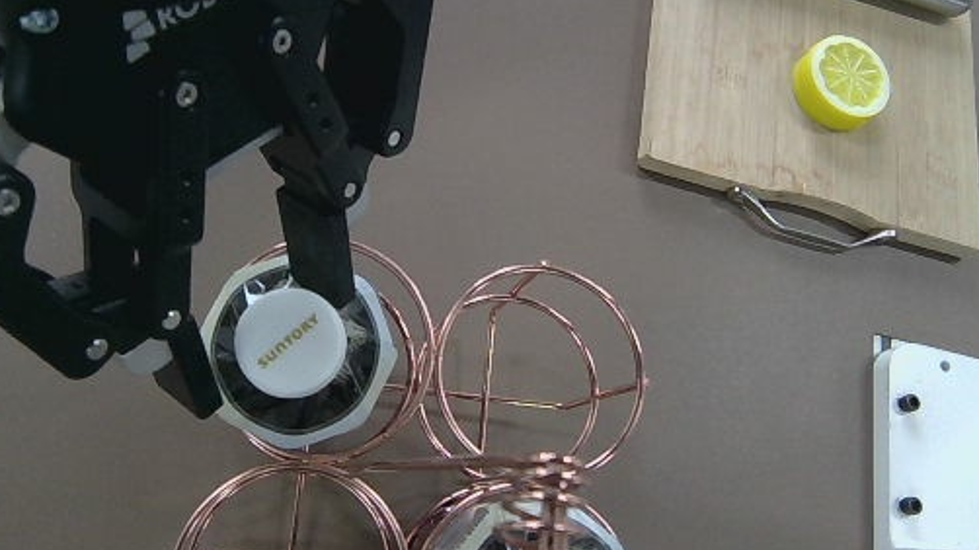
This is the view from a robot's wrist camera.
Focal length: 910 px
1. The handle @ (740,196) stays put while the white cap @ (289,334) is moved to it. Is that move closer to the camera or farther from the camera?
farther
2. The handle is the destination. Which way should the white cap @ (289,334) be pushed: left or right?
right
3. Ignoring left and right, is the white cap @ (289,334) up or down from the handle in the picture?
down
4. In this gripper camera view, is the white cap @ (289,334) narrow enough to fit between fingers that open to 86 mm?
Yep
